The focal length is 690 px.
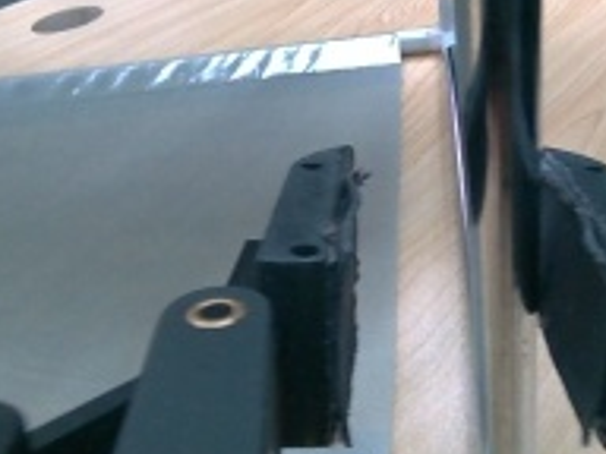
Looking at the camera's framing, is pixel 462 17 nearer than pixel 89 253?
Yes

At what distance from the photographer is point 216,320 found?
0.07 meters

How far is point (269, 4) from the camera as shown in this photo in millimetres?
456

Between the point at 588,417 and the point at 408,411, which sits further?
the point at 408,411

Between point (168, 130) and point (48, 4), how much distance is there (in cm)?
27.7

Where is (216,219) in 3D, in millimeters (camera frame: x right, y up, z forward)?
(-32, 3, 268)

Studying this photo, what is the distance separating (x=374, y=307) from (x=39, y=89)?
26.7 cm

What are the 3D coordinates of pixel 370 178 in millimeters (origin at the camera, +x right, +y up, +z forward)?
(27, 20, 270)

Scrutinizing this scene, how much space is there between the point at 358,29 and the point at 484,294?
32.3 cm

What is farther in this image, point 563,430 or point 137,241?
point 137,241

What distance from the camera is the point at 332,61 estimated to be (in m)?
0.36

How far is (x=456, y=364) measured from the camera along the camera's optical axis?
0.623 feet

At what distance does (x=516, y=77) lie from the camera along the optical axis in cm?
7.5

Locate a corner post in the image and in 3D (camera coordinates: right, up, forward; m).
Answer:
(490,86), at (0.022, 0.016, 0.077)

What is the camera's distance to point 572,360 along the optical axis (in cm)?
8.6

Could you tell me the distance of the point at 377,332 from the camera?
0.672 feet

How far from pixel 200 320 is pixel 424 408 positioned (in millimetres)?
123

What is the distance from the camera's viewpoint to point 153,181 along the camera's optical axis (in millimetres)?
297
